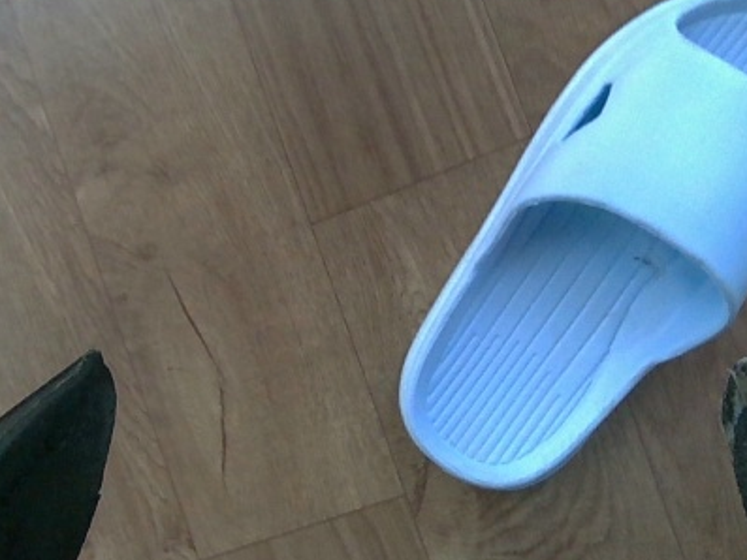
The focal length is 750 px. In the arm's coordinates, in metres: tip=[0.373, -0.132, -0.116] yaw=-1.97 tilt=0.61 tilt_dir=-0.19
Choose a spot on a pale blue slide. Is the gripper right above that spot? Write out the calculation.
Pale blue slide: at (702, 128)
Going straight down, the gripper lands at: (429, 313)
Error right in the picture ~ 0.096 m
Error up in the picture ~ 0.069 m
Picture right, in the arm's axes = (cos(yaw), sin(yaw)) = (cos(-1.97), sin(-1.97)) = (-0.389, -0.921)
Picture up, in the arm's axes = (-sin(yaw), cos(yaw)) = (0.921, -0.389)
Move = error right * picture right + error up * picture up = 0.096 * (-0.389, -0.921) + 0.069 * (0.921, -0.389) = (0.026, -0.115) m
New position = tip + move = (0.373, -0.132) + (0.026, -0.115) = (0.399, -0.247) m
Distance to move = sqrt(0.026**2 + (-0.115)**2) = 0.118 m
Lined up (within 0.02 m)? 0.118 >= 0.02, so no
